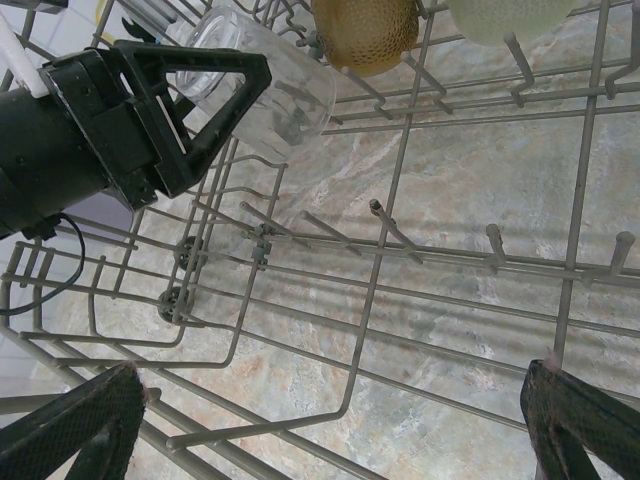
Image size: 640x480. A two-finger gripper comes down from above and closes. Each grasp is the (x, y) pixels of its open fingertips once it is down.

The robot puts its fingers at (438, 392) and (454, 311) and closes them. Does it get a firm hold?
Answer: No

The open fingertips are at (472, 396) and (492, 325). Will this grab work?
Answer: No

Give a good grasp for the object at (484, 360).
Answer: [[442, 371], [449, 331]]

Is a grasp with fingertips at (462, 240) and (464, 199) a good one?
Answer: No

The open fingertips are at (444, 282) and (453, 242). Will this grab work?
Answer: Yes

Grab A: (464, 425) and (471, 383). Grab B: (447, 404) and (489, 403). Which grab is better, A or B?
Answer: A

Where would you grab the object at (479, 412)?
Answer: [[463, 426], [471, 381]]

